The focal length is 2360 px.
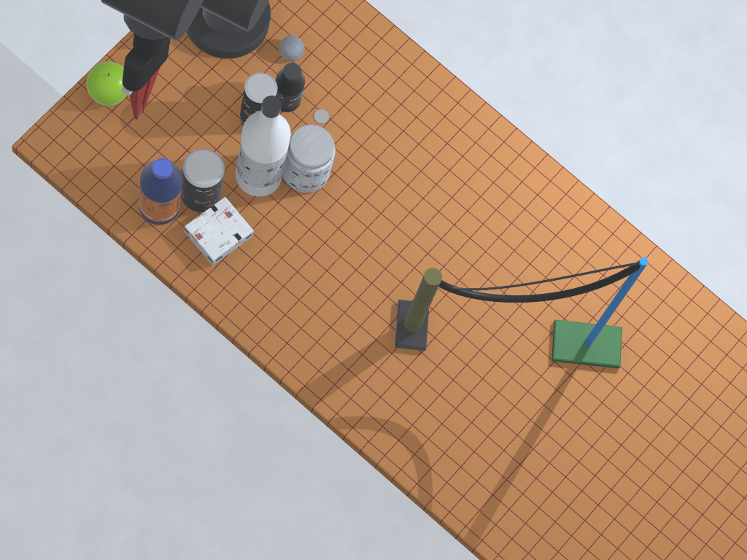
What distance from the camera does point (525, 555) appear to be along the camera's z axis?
12.202 ft

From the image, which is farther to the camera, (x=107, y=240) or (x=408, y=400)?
(x=107, y=240)

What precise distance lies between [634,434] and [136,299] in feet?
3.829

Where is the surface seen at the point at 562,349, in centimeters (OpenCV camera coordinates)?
(30.6, 11.3, 381.8)

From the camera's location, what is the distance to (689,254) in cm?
470.2

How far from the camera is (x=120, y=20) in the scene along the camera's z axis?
4.721 m

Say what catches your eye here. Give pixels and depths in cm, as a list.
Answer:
- can [202, 179]: 372.5 cm
- jar [308, 158]: 376.0 cm

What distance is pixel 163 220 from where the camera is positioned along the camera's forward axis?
380.4 cm

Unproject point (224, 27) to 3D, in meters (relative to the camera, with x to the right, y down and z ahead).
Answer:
(-0.245, -0.416, 3.879)

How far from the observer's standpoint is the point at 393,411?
376.9 cm

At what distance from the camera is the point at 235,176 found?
3858 millimetres

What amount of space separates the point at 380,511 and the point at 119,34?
1.093 meters

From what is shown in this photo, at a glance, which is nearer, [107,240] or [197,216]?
[197,216]

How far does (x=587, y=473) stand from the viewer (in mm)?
3773

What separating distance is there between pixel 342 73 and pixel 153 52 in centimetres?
58.0

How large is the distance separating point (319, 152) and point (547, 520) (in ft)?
2.255

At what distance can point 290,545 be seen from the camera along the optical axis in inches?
174.28

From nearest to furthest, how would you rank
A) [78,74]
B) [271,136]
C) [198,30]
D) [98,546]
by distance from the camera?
1. [271,136]
2. [198,30]
3. [98,546]
4. [78,74]
